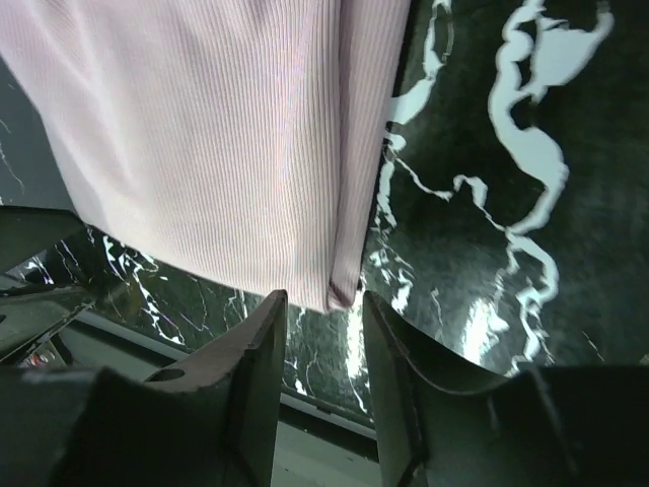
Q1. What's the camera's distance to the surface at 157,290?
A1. 25.7 centimetres

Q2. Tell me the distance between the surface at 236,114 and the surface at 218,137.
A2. 1.4 centimetres

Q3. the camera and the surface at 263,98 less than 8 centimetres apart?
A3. No

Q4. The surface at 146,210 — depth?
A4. 19.3 centimetres

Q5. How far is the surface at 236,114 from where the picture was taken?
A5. 14.7 centimetres

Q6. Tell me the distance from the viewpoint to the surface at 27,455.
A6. 3.0 centimetres

